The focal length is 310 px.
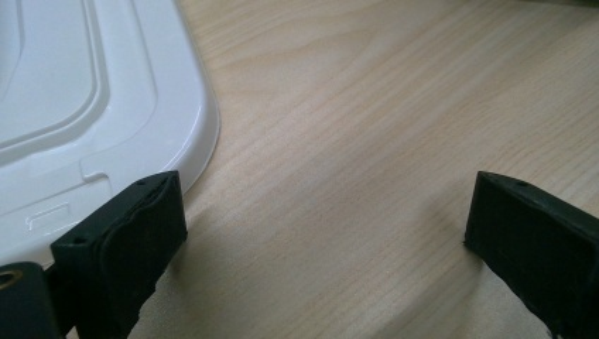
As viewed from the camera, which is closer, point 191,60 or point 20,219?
point 20,219

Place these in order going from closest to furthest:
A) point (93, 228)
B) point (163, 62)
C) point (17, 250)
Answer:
point (93, 228) < point (17, 250) < point (163, 62)

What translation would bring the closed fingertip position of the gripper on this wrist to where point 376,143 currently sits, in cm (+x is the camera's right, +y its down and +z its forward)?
(1.9, -1.7, 0.2)

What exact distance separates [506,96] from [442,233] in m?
0.07

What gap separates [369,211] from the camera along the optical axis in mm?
104

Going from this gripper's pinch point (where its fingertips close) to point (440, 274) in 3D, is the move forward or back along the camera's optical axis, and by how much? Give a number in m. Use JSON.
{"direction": "back", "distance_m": 0.019}

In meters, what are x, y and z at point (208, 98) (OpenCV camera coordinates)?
(-0.033, -0.026, 0.112)

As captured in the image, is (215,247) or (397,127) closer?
(215,247)

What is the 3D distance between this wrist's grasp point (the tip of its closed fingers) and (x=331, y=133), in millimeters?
22

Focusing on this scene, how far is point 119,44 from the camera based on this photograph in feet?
0.42

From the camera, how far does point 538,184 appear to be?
109mm

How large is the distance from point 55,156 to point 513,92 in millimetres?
176

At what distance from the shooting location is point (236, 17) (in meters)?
0.14

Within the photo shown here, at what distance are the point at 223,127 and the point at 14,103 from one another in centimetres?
7.4

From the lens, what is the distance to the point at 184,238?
3.66 inches

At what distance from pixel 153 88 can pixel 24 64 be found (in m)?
0.05

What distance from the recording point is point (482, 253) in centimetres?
8.5

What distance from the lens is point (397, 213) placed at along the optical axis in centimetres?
10.3

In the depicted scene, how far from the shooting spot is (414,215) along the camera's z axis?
103mm

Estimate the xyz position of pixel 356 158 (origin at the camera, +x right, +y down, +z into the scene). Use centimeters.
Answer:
(2.1, -0.4, 11.2)

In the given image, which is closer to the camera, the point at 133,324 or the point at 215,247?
the point at 133,324

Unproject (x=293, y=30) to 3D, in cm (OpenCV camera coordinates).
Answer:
(-0.3, -6.5, 14.2)

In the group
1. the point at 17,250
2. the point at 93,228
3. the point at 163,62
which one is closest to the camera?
the point at 93,228

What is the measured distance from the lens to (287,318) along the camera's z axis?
0.09 m

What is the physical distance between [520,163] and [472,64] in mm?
49

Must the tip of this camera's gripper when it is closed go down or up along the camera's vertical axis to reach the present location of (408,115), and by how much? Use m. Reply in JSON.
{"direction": "up", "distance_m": 0.029}

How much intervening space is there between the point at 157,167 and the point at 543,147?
138mm
